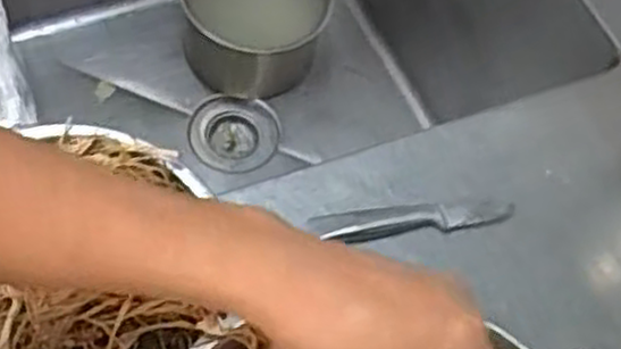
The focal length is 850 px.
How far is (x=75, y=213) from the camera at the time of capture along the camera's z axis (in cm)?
33.3

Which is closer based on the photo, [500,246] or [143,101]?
[500,246]

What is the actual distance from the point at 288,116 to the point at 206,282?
2.590 feet

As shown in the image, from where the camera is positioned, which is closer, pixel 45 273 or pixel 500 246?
pixel 45 273

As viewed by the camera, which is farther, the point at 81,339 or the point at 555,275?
the point at 555,275

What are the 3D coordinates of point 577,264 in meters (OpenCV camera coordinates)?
(0.200, 0.068, 0.672)

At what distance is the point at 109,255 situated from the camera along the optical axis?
34.2 cm

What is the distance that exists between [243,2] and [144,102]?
0.19m

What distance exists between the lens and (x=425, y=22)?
4.345ft

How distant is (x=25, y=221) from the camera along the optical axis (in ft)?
1.08

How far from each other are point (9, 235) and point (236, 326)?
195 millimetres

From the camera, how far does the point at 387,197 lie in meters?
0.67

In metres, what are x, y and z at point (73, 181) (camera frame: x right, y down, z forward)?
(-0.098, 0.003, 0.344)

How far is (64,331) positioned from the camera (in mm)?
484

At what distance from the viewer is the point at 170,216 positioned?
353 millimetres

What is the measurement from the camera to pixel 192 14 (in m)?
1.04

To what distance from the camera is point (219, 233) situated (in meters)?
0.36

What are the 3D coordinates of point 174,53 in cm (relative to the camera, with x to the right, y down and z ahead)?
(-18.7, -16.4, 114.8)

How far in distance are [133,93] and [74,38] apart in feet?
0.38

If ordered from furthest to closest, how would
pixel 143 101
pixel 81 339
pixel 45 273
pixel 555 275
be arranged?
pixel 143 101, pixel 555 275, pixel 81 339, pixel 45 273

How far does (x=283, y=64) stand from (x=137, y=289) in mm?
745

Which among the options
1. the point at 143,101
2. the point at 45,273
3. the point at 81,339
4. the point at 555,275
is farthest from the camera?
the point at 143,101

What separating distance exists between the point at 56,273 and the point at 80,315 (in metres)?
0.15
